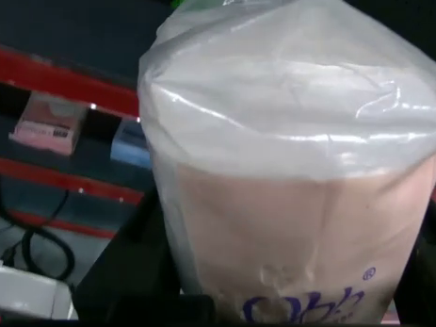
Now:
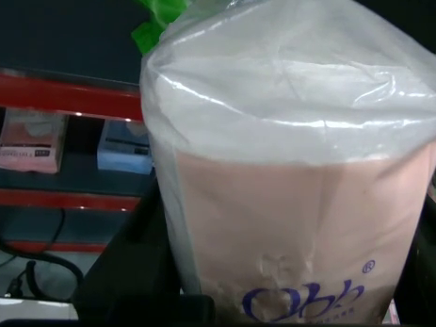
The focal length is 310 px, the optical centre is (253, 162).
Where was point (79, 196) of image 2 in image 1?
[88, 181]
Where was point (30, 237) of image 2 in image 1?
[32, 210]
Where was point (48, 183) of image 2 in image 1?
[61, 164]
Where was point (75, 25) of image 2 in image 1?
[120, 28]
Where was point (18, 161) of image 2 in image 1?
[36, 137]
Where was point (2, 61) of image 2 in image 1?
[48, 52]
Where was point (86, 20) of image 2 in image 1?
[130, 24]
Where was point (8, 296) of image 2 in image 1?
[0, 263]
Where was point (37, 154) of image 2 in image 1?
[55, 133]
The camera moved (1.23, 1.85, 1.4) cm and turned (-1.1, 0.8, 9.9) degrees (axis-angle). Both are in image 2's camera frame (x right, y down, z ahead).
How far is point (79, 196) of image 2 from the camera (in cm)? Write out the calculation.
Same point in image 1: (88, 181)
Lens distortion: small
Without the rotation = (88, 181) rotated by (1.1, -0.8, -9.9) degrees = (88, 204)
Parallax in x = 88 - 79 = 9 px, too small to triangulate
Depth ≈ 69.2 cm
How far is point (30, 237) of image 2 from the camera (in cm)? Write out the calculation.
Same point in image 1: (32, 210)
Lens distortion: small
Without the rotation = (32, 210) rotated by (1.1, -0.8, -9.9) degrees = (37, 242)
Parallax in x = 37 - 30 = 7 px, too small to triangulate
Depth ≈ 96.3 cm
